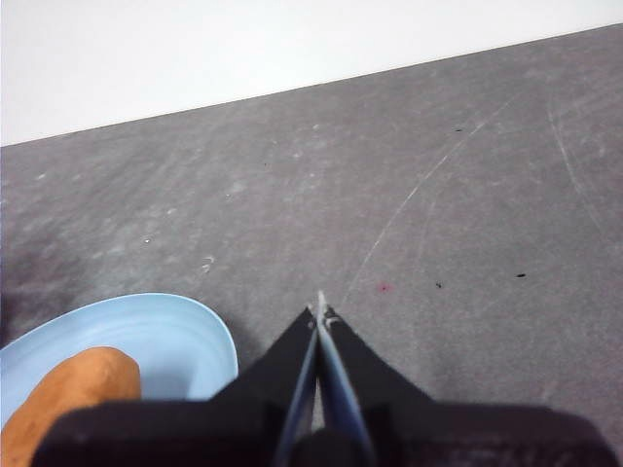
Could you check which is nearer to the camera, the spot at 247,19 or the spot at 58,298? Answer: the spot at 58,298
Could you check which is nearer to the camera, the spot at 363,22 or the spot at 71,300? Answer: the spot at 71,300
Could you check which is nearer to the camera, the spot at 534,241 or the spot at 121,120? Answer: the spot at 534,241
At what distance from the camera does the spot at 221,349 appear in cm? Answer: 27.5 centimeters
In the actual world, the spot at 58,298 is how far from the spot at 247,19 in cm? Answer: 52.8 centimeters
